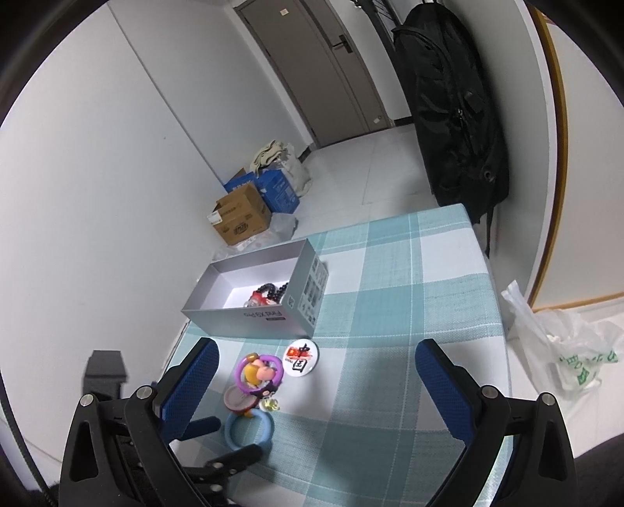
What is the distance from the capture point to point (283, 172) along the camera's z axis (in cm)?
143.1

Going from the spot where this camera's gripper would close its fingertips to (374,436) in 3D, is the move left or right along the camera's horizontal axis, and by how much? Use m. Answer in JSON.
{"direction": "right", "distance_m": 0.042}

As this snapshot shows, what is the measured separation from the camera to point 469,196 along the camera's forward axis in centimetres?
37.7

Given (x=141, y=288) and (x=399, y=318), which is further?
(x=141, y=288)

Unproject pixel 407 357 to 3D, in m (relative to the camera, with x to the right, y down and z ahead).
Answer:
(0.077, 0.075, 0.188)

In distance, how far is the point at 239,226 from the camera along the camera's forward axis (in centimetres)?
117.6

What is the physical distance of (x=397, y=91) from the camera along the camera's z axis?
170.8 centimetres

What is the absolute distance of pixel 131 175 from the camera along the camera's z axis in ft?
2.630

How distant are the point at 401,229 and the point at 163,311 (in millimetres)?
1076

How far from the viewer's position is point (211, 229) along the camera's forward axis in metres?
1.233

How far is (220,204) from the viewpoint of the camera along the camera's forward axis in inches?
48.83

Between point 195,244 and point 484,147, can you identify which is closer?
point 484,147

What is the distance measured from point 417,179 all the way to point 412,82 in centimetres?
94.1

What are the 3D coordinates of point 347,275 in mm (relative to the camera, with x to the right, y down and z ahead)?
(36, 5, 297)

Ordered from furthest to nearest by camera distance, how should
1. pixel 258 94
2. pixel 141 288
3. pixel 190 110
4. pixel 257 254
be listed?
pixel 258 94
pixel 190 110
pixel 141 288
pixel 257 254

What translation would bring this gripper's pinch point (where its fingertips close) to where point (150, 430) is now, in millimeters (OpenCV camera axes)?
(-48, 8, -85)

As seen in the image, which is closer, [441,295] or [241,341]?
[441,295]

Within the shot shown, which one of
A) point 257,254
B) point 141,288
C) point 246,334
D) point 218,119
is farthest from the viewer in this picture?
point 218,119

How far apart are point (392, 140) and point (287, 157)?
3.130 feet

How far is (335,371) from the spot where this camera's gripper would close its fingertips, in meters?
0.102

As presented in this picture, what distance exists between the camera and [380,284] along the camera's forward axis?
0.858 feet

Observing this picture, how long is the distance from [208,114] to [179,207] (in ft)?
2.347

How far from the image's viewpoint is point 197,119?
44.57 inches

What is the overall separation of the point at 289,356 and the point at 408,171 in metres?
1.353

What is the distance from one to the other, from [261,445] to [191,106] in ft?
5.446

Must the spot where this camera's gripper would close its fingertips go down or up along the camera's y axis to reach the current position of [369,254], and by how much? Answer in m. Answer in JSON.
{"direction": "up", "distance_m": 0.058}

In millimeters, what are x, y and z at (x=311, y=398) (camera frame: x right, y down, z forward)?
(-6, 118, 200)
